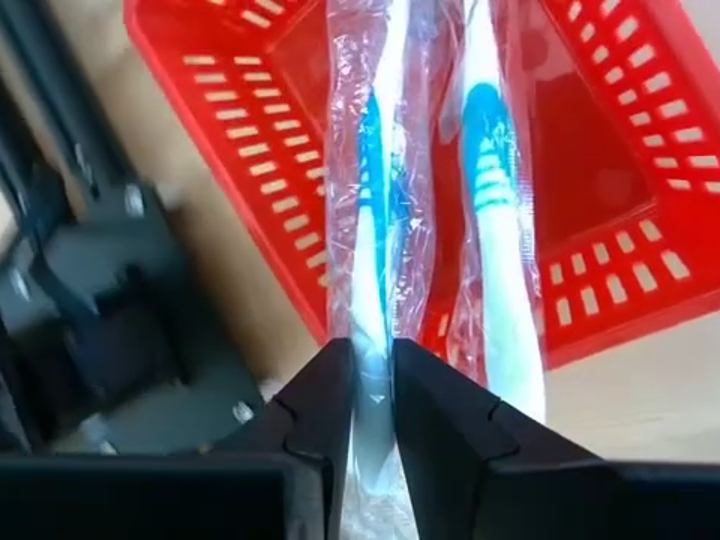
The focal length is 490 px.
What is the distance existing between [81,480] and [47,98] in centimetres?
24.2

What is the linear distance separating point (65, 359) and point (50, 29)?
0.526 ft

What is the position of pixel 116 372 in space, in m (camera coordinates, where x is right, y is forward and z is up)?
(-0.094, 0.180, -0.040)

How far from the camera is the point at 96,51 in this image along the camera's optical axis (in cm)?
22.0

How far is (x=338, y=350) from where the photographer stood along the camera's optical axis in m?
0.095

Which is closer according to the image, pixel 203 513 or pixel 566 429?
pixel 203 513

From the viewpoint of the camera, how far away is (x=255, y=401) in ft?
0.721

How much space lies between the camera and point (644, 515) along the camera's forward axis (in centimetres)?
3.7

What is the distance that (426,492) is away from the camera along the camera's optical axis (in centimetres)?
8.0

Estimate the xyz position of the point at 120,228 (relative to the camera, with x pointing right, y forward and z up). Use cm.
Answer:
(-10.8, 21.1, 1.9)

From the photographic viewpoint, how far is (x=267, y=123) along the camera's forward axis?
0.174 metres

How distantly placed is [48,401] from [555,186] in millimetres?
193

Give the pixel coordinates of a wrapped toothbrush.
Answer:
[368, 255]

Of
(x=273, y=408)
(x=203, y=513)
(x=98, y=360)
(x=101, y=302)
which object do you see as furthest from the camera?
(x=101, y=302)

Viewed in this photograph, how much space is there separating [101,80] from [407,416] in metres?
0.222

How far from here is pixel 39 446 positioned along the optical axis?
0.166m

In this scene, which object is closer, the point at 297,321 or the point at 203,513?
the point at 203,513

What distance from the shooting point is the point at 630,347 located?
17.3 cm

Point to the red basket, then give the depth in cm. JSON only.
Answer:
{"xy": [620, 180], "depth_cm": 16.0}
